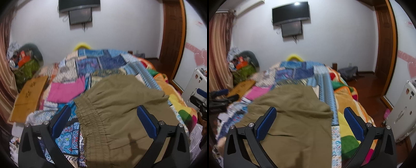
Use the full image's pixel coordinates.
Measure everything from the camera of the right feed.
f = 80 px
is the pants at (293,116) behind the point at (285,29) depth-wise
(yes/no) No
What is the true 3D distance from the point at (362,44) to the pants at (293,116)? Approximately 78.7 inches
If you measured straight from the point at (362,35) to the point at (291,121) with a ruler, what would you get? Approximately 81.7 inches
